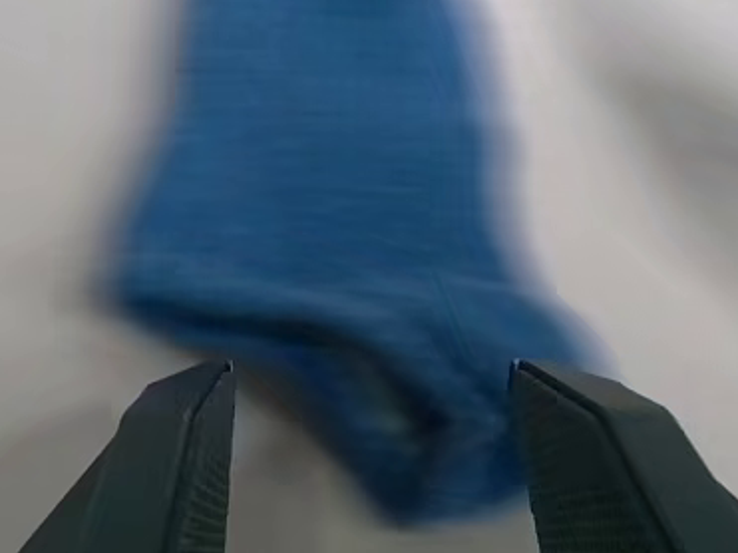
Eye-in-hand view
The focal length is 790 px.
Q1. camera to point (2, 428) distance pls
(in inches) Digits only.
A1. 4

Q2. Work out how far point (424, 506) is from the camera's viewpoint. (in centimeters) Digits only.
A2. 11

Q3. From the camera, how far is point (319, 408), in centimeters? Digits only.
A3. 11

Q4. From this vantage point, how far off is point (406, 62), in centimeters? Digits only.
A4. 19

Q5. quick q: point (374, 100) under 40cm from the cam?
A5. yes

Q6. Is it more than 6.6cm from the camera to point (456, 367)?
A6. yes

